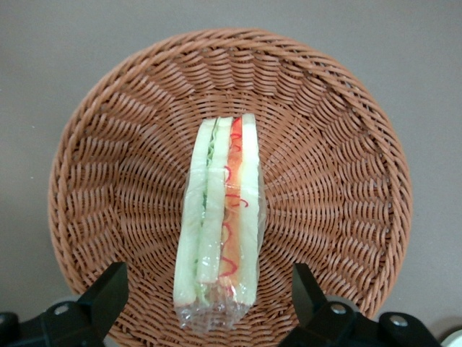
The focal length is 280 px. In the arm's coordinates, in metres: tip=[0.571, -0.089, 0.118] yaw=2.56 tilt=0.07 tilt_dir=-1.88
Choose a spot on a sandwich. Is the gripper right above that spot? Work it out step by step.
Sandwich: at (220, 224)
Going straight down, the gripper lands at: (212, 267)
Offset right in the picture ≈ 0.004 m
Offset up in the picture ≈ 0.021 m
Picture right, in the arm's axes = (cos(yaw), sin(yaw)) = (cos(2.56), sin(2.56)) = (-0.836, 0.549)
Picture up, in the arm's axes = (-sin(yaw), cos(yaw)) = (-0.549, -0.836)
Move = offset right · picture right + offset up · picture up = 0.004 · (-0.836, 0.549) + 0.021 · (-0.549, -0.836) = (-0.015, -0.015) m
New position = tip + move = (0.571, -0.089) + (-0.015, -0.015) = (0.556, -0.104) m
Distance to move = √((-0.015)² + (-0.015)²) = 0.021 m
Lined up (within 0.02 m)? 0.021 ≥ 0.02, so no
